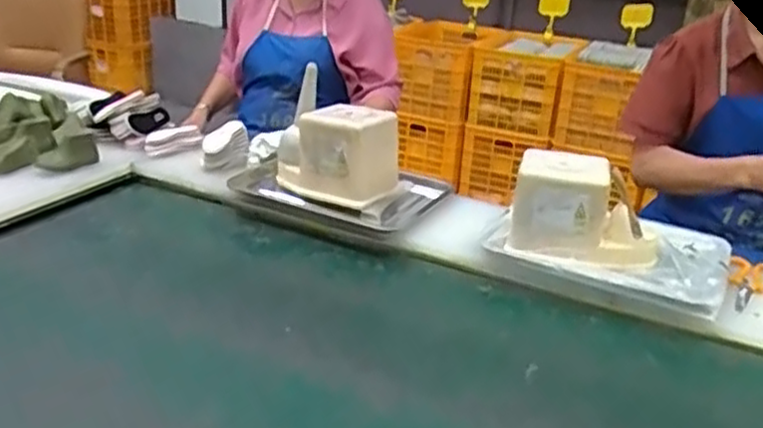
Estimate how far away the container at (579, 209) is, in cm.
125.5
